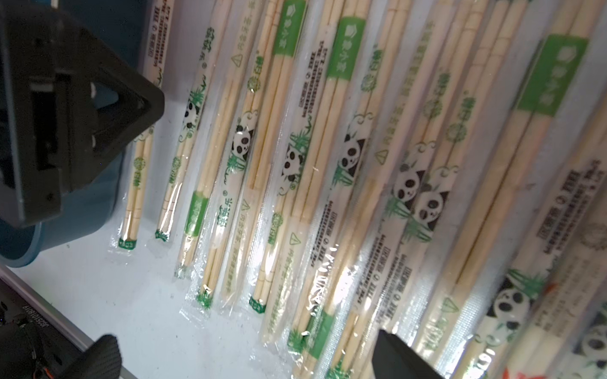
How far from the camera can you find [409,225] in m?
0.151

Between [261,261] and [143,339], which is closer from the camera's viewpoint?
[261,261]

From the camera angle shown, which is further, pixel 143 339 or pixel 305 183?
pixel 143 339

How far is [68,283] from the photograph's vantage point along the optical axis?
25.0cm

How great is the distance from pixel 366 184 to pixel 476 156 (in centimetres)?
4.7

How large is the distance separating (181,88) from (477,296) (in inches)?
7.91

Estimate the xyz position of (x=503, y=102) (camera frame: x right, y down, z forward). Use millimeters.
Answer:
(81, -34, 137)

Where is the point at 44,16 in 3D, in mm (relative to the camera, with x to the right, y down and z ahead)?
(-86, -54, 82)

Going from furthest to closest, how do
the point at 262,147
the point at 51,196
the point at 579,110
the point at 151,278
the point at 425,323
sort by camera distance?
the point at 151,278 > the point at 262,147 > the point at 425,323 > the point at 579,110 > the point at 51,196

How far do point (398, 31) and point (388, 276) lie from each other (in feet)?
0.364

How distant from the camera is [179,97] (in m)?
0.191

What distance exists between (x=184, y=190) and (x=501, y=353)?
0.627ft

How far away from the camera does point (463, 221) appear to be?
0.145 m

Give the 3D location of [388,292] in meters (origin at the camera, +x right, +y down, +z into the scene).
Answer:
(0.041, 0.049, 0.156)

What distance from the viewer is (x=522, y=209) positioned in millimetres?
138

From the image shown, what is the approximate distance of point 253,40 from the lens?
17.1 centimetres

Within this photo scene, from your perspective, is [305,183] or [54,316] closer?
[305,183]

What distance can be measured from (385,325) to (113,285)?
0.220m

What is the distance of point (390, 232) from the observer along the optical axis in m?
0.152

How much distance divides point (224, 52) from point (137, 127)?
70 millimetres

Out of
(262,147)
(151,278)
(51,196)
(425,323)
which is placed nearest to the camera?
(51,196)

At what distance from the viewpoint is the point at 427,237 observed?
14.9 cm

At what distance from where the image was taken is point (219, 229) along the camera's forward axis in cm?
18.7
